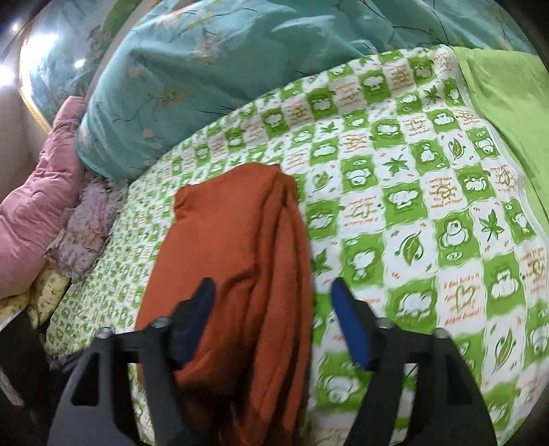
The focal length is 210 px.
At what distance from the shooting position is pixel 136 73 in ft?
0.911

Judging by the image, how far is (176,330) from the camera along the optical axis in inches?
2.82

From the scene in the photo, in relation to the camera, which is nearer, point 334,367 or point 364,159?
point 334,367

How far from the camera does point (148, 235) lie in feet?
1.332

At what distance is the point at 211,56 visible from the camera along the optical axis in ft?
0.823

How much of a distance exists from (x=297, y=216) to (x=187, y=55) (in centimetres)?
33.7

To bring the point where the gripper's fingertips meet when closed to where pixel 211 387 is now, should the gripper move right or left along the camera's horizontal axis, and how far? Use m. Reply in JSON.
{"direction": "left", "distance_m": 0.044}

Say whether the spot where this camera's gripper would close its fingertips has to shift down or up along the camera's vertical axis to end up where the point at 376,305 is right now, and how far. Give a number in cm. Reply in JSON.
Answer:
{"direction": "down", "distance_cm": 1.9}

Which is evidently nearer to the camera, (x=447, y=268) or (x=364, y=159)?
(x=447, y=268)

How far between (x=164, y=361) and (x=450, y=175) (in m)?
0.237

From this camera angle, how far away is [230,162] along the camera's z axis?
0.346 metres

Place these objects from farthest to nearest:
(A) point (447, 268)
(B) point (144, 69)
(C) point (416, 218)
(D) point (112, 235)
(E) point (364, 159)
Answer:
(D) point (112, 235) → (B) point (144, 69) → (E) point (364, 159) → (C) point (416, 218) → (A) point (447, 268)

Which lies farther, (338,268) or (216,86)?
(216,86)

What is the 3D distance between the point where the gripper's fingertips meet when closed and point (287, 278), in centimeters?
2.7

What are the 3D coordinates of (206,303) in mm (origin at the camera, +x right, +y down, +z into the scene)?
(-33, 38, 98)

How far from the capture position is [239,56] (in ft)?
0.816

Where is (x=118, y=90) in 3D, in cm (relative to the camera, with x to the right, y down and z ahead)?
(-35.2, -31.3, 30.8)

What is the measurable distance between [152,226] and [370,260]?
426 millimetres

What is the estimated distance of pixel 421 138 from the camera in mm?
172

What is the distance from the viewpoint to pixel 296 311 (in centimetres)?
14.5

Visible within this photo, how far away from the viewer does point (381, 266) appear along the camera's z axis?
0.143 m

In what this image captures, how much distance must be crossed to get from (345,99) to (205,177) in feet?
0.862

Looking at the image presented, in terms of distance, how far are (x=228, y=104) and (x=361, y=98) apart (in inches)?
9.30

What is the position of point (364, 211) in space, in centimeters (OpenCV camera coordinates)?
(8.2, -1.4, 17.7)

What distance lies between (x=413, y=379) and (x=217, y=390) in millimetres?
134

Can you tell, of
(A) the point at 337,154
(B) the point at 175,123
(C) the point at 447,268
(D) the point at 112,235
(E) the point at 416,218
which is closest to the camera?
(C) the point at 447,268

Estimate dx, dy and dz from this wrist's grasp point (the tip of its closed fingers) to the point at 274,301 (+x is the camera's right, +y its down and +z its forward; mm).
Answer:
(0, 17, 16)
